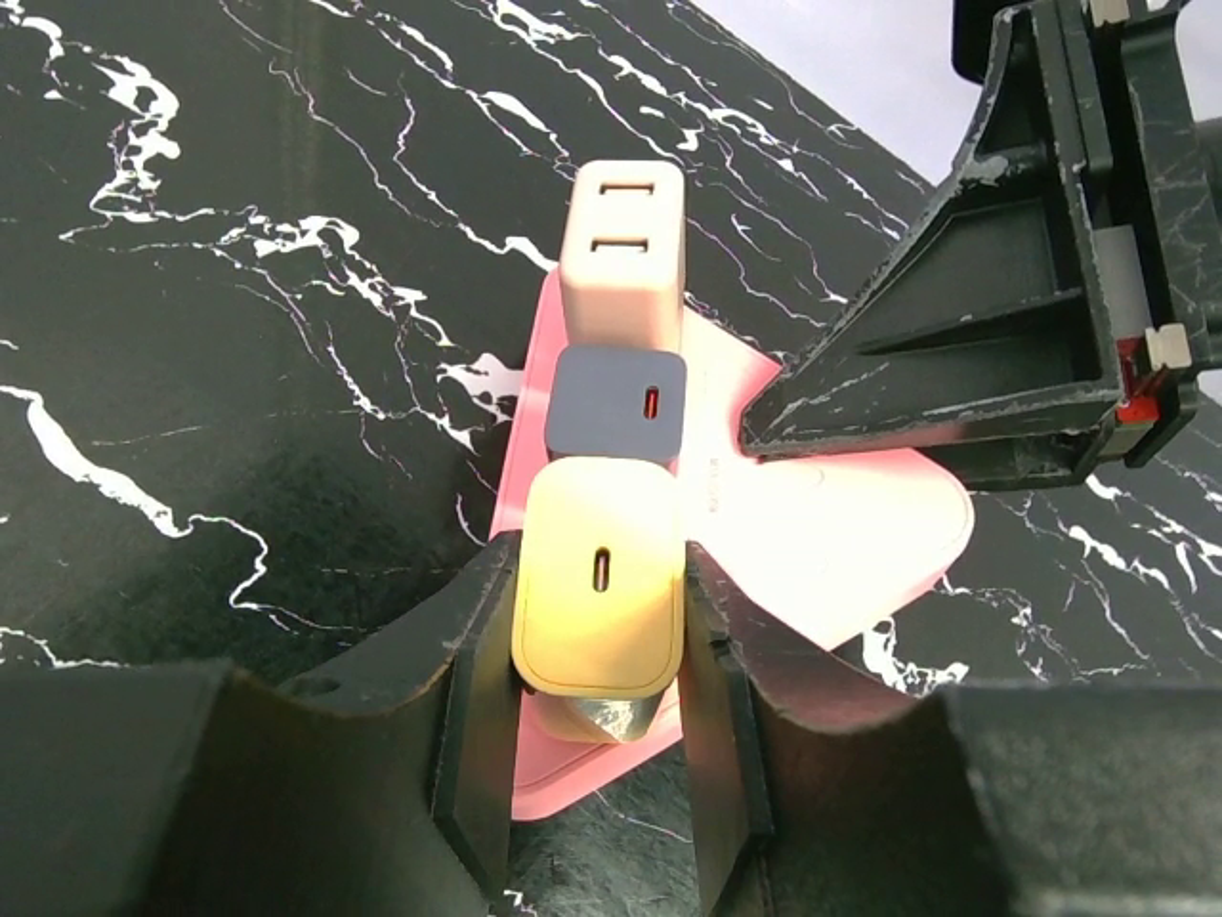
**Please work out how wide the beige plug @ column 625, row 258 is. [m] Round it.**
roughly 0.03 m

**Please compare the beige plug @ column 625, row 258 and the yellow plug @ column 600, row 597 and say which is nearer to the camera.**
It looks like the yellow plug is nearer.

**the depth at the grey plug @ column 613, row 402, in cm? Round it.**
16 cm, roughly.

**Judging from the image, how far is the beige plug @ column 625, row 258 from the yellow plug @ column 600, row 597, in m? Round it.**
Best guess: 0.08 m.

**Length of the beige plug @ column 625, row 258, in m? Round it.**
close to 0.04 m

